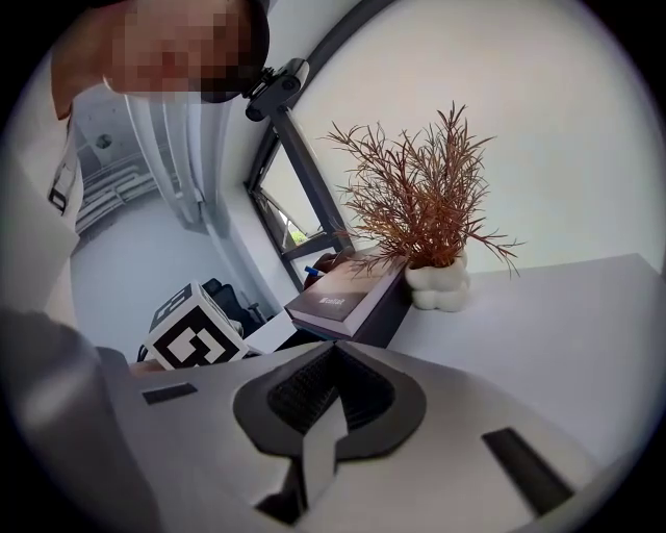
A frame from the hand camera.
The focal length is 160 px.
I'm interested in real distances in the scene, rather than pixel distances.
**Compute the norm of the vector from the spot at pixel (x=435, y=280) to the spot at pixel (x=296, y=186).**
1251mm.

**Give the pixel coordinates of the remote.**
Not found.

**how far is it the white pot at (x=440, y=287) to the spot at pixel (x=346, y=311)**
145mm.

